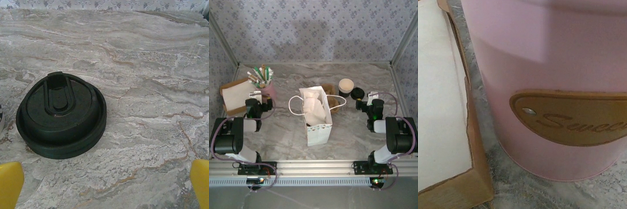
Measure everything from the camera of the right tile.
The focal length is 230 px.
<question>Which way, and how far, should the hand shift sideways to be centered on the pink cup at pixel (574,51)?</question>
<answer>1.5 centimetres to the right</answer>
